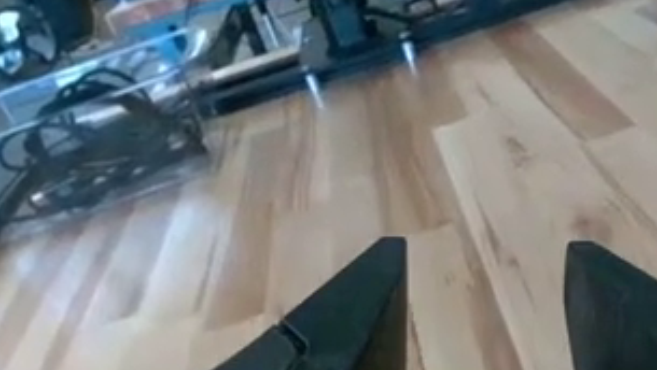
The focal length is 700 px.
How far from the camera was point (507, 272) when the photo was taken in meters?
0.370

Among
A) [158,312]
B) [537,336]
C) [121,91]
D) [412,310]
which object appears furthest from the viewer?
[121,91]

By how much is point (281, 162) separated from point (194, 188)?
80mm

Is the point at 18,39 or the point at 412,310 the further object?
the point at 18,39

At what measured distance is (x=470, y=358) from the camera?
1.078 feet

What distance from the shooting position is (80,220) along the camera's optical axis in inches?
25.78

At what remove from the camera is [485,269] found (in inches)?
14.89

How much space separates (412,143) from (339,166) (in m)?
0.060

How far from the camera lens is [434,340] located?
1.143 feet

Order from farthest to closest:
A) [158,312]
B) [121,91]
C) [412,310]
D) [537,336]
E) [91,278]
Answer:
1. [121,91]
2. [91,278]
3. [158,312]
4. [412,310]
5. [537,336]

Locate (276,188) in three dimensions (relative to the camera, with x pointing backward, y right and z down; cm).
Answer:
(-56.3, -3.9, 0.2)

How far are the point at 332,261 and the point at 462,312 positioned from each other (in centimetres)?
10.8

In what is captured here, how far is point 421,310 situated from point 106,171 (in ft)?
1.314

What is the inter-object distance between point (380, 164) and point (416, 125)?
5.7cm

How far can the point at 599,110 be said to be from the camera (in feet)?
1.575

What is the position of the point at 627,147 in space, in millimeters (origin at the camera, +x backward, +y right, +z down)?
(-427, 192, -24)

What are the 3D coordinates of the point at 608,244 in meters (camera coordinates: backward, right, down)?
(-0.356, 0.149, 0.032)

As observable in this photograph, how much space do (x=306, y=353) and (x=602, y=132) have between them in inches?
16.90

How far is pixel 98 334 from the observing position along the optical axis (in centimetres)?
47.5

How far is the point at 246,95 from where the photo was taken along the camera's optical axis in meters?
0.768

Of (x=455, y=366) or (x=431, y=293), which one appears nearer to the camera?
(x=455, y=366)

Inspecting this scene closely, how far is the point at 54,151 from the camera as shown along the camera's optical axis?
662mm

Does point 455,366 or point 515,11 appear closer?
point 455,366
